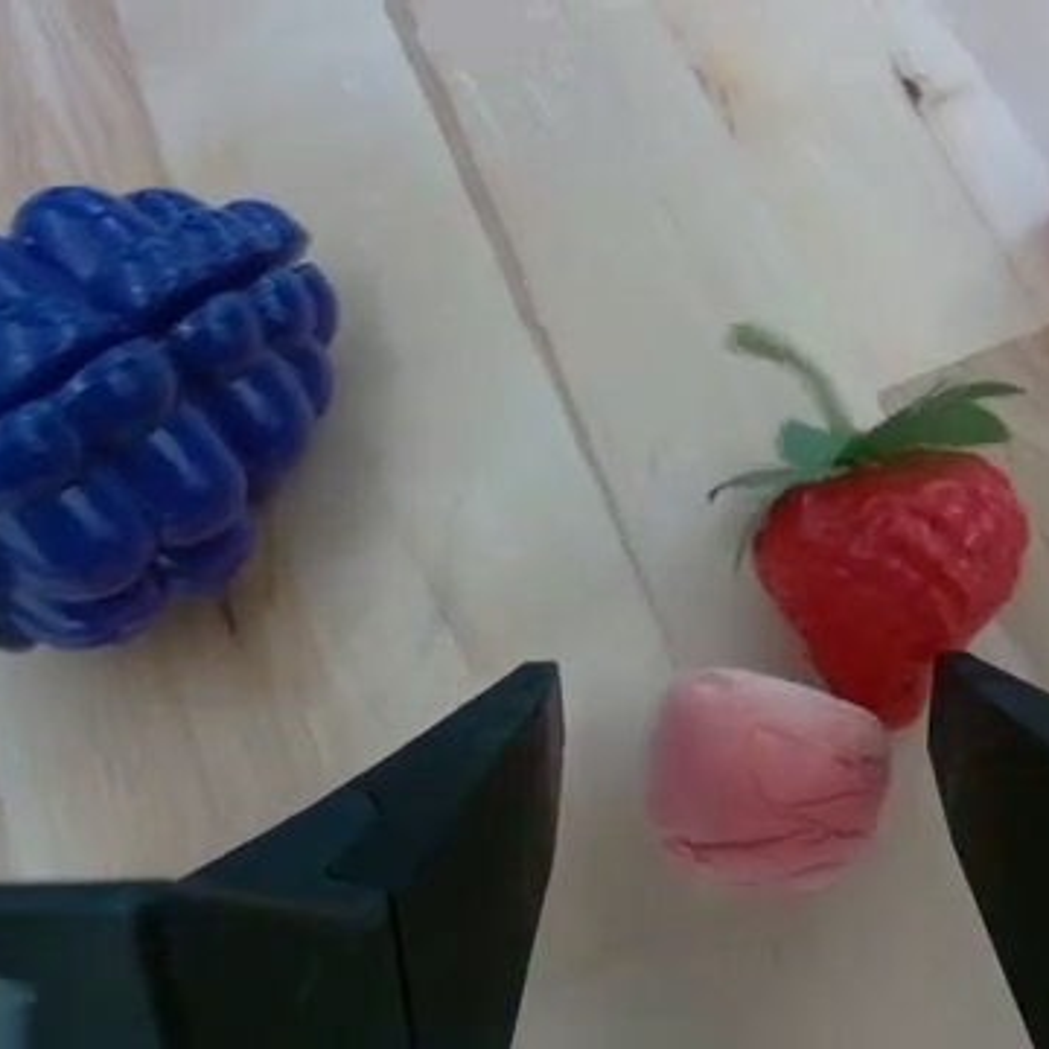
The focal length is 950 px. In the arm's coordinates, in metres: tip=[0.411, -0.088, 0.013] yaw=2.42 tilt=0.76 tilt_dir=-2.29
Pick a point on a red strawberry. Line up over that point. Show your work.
Red strawberry: at (884, 546)
Going straight down, the gripper lands at: (739, 699)
Error right in the image ≈ 0.016 m
Error up in the image ≈ 0.014 m
Image right, in the arm's axes = (cos(yaw), sin(yaw)) = (cos(2.42), sin(2.42)) = (-0.751, 0.661)
Image up, in the arm's axes = (-sin(yaw), cos(yaw)) = (-0.661, -0.751)
Move = error right × image right + error up × image up = 0.016 × (-0.751, 0.661) + 0.014 × (-0.661, -0.751) = (-0.021, 0.000) m
Target = tip + move = (0.411, -0.088) + (-0.021, 0.000) = (0.390, -0.088) m
Length of the move = √((-0.021)² + 0.000²) = 0.021 m
Lined up already (within 0.02 m)? 0.021 ≥ 0.02, so no
